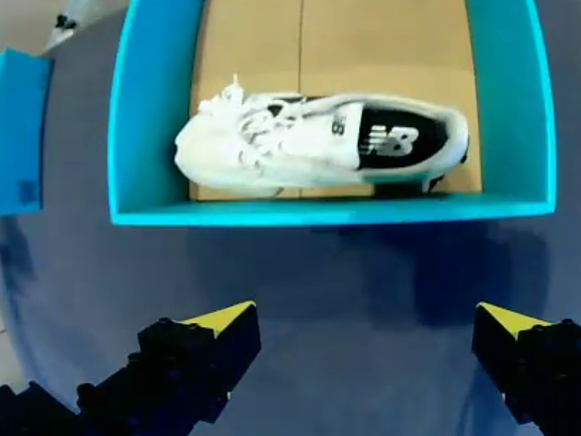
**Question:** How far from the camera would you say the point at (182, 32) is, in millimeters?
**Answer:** 309

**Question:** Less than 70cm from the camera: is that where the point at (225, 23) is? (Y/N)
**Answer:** Y.

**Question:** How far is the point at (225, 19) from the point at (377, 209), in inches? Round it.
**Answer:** 13

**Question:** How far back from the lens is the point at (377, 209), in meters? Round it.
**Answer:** 0.20

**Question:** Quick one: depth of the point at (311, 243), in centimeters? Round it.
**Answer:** 35

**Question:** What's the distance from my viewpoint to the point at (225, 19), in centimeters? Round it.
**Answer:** 33

